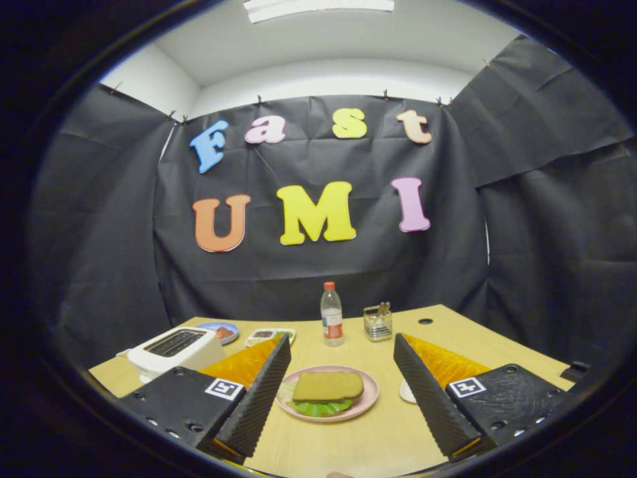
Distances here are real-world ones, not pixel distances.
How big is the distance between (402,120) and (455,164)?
41.1 cm

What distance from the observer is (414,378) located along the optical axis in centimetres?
8.5

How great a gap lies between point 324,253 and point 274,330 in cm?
44.6

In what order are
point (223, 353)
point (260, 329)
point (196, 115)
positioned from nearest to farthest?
point (223, 353)
point (260, 329)
point (196, 115)

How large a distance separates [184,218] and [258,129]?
65.8 cm

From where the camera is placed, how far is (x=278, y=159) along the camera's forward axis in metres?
0.980

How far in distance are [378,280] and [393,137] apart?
2.784ft

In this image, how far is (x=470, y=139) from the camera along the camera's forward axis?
0.821 meters

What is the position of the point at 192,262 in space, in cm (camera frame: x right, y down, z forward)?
(-62.3, 12.4, 90.3)

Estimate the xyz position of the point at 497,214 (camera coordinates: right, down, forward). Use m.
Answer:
(0.840, -0.146, 0.745)

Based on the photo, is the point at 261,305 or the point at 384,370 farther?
the point at 261,305

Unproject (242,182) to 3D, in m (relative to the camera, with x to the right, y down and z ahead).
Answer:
(-0.383, -0.319, 0.978)

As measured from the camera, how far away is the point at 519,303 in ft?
1.902

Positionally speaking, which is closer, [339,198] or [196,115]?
[339,198]

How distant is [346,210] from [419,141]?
1.988 ft

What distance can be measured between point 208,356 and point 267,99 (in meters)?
1.462

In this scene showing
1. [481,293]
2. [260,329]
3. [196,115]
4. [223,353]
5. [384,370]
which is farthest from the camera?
[196,115]

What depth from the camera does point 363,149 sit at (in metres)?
0.975

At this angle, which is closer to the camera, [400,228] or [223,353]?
[223,353]

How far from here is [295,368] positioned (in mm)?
442

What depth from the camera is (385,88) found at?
3.312 ft

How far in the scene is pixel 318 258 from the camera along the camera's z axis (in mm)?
946

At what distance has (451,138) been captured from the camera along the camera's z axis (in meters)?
0.901
